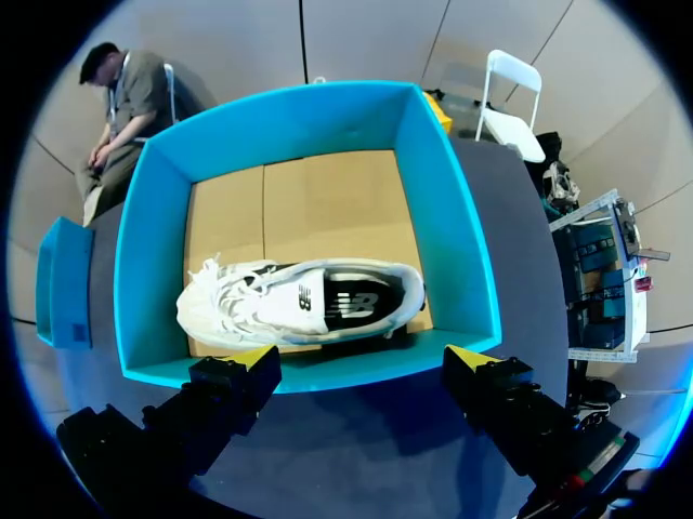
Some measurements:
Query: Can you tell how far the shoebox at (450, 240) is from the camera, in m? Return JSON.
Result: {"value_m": 0.217}
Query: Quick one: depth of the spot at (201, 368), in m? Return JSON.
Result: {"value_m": 0.064}
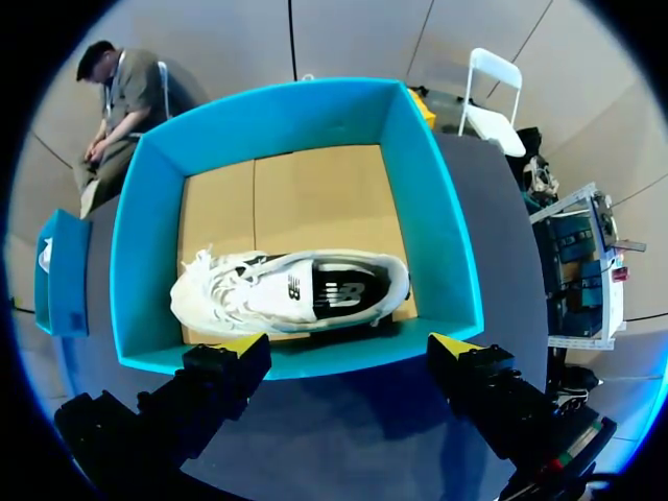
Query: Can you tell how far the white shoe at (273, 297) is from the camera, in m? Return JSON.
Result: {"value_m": 0.182}
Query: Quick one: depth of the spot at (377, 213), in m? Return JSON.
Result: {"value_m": 0.313}
